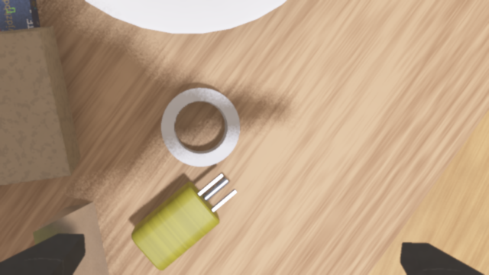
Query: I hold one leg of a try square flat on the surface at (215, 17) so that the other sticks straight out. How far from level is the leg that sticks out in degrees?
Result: 62
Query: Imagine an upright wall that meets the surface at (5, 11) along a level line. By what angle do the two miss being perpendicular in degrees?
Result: 0
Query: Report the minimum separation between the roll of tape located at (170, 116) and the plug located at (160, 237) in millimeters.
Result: 6
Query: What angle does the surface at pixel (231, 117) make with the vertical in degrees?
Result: 90
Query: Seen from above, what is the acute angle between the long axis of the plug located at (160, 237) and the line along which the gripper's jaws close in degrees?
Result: 41
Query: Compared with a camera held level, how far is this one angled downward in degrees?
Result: 83
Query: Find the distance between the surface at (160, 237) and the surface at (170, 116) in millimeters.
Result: 70
